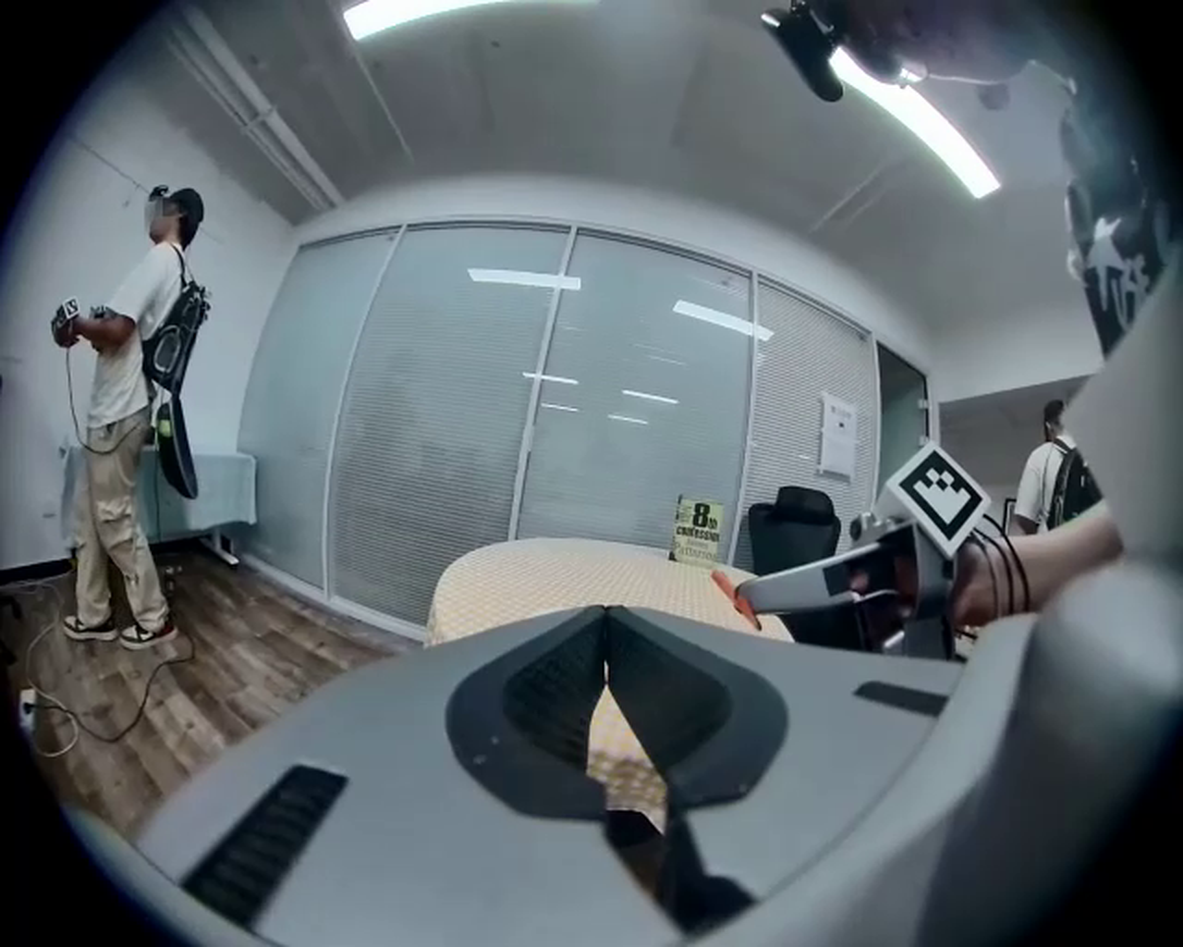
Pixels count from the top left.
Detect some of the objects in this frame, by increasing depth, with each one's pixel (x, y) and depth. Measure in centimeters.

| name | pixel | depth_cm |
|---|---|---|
| black office chair | [801, 528] | 119.7 |
| white paper sheet | [838, 417] | 138.4 |

